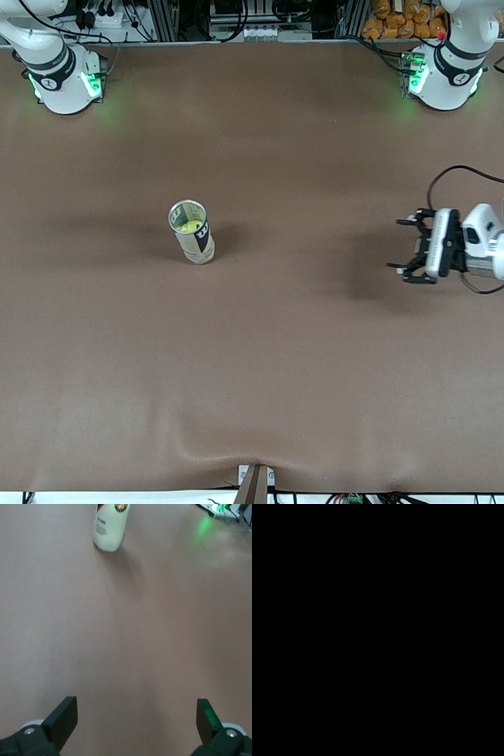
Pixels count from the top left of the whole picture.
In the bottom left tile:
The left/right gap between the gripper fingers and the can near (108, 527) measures 7.9cm to the left.
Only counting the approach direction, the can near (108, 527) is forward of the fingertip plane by 30.1cm.
